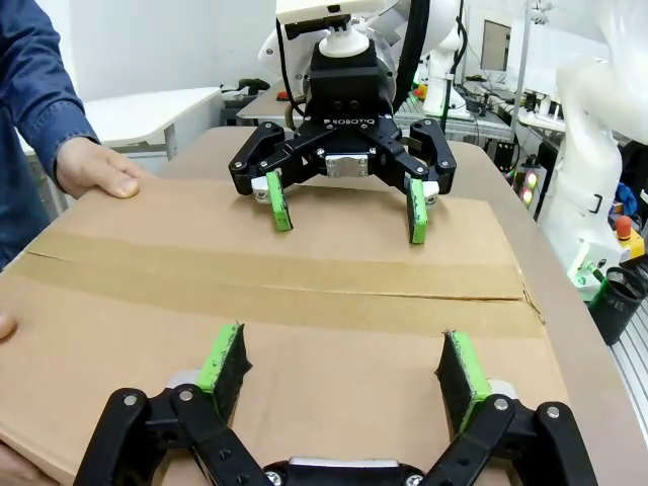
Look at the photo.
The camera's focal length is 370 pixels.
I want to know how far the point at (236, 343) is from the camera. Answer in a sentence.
I'd estimate 12.7 centimetres.
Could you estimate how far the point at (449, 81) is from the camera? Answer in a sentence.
The depth is 140.3 centimetres.
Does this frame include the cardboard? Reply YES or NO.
YES.
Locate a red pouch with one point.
I can't answer that: there isn't a red pouch in the photo.
